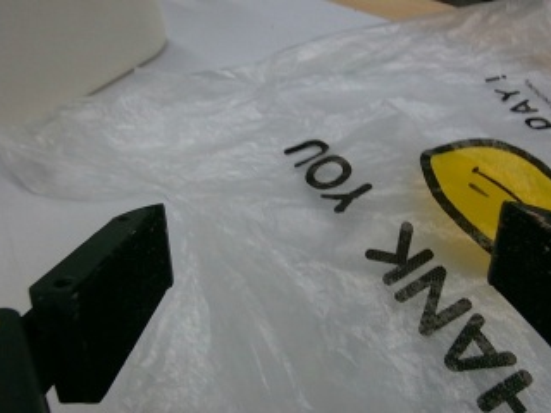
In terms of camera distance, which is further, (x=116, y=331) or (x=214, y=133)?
(x=214, y=133)

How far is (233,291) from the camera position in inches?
7.59

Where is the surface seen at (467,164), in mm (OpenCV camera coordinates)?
(113, -25, 213)

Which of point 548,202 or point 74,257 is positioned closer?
point 74,257

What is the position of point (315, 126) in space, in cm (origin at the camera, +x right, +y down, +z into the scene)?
(2.9, -5.7, 26.6)

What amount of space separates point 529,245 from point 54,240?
238 mm

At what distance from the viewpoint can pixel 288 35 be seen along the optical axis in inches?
14.12

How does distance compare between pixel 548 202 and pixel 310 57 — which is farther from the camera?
pixel 310 57

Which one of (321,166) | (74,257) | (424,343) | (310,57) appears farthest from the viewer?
(310,57)

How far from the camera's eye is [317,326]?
6.99 inches

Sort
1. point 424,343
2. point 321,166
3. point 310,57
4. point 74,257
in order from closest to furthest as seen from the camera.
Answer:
1. point 74,257
2. point 424,343
3. point 321,166
4. point 310,57

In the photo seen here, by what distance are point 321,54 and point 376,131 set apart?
0.396 ft

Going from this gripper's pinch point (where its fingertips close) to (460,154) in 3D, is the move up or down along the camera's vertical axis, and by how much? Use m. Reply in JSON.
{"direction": "up", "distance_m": 0.040}

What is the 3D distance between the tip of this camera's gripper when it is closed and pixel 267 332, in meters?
0.086

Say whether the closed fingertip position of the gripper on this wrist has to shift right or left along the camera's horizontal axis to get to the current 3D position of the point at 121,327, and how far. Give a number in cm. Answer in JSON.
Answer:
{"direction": "left", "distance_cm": 4.5}

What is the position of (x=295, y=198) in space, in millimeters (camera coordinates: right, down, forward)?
(12, -5, 228)

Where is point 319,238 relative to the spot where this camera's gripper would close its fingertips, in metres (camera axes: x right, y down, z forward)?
(0.010, 0.009, 0.095)

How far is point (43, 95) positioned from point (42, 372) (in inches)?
10.18

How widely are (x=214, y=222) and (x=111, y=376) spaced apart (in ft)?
0.496

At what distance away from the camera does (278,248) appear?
206mm

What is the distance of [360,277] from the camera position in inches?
7.44

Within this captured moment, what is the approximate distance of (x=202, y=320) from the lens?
18.5 centimetres

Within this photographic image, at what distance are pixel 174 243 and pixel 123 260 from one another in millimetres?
141

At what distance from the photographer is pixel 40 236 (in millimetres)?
229

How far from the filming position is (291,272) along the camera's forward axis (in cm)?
19.6

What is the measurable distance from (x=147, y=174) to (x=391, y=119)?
16.8 centimetres

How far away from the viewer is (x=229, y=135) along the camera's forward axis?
0.896 ft
